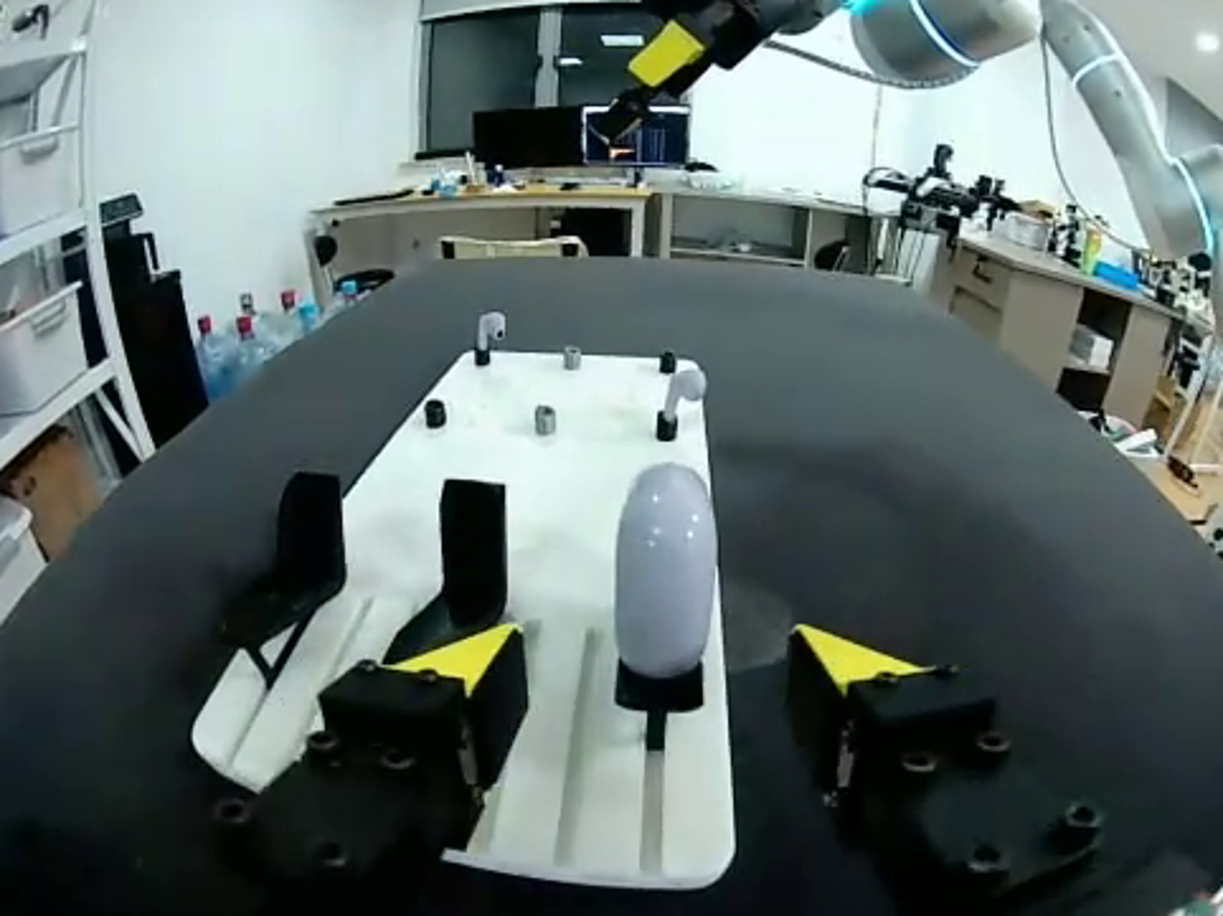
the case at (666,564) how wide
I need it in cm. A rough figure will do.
2 cm.

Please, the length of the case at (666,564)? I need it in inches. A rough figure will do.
2 in.

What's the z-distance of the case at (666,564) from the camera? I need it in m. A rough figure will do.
0.12 m.

